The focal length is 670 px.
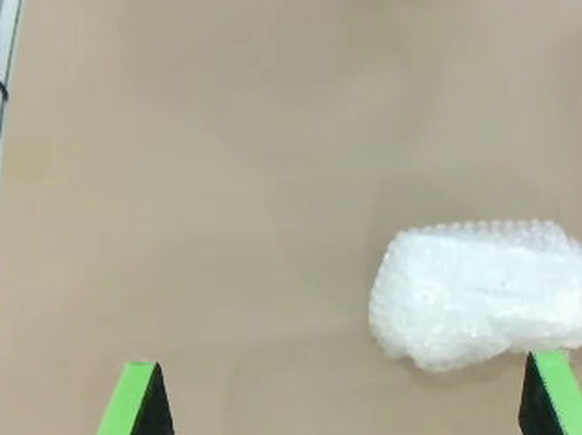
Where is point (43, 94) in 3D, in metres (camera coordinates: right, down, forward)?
(-0.231, -0.111, 0.586)

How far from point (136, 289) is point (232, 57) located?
223mm

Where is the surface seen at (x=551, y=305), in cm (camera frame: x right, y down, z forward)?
(16.1, 5.6, 39.2)

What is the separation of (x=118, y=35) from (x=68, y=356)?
30.3cm

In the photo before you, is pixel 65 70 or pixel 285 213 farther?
pixel 65 70

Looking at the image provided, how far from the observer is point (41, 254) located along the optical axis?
520 mm

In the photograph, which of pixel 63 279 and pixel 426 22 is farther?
pixel 426 22

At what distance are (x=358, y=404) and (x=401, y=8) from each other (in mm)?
358

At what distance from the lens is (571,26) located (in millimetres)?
576

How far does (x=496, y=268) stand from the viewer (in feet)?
1.32

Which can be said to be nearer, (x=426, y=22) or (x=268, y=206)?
(x=268, y=206)

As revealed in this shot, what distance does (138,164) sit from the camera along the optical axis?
0.55m

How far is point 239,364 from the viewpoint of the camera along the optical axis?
47.4 centimetres

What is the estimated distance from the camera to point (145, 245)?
517mm

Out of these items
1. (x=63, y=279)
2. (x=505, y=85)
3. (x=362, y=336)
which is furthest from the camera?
(x=505, y=85)

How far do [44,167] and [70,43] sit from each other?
0.14m

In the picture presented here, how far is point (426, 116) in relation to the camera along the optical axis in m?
0.55

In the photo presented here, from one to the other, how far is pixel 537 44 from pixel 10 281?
0.50 meters

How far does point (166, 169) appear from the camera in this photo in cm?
54.3

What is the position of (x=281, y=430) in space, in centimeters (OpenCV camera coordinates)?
(-0.8, 14.9, 45.2)

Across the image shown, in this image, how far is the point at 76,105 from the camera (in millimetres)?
577

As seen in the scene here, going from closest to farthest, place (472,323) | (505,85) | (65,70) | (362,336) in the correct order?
(472,323) → (362,336) → (505,85) → (65,70)

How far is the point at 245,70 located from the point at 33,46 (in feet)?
0.72
